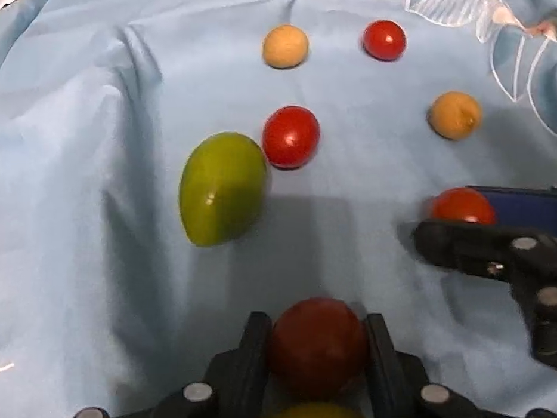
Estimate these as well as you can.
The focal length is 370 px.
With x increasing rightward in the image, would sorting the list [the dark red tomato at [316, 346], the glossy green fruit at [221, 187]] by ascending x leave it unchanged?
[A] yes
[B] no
B
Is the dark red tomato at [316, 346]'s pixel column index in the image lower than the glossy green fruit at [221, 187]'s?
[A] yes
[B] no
B
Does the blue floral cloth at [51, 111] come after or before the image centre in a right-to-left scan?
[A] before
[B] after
B
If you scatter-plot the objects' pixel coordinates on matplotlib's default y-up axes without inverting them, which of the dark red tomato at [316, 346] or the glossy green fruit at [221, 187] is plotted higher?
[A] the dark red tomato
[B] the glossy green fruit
A
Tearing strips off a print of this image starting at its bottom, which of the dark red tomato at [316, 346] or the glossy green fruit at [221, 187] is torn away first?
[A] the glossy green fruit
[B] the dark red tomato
B
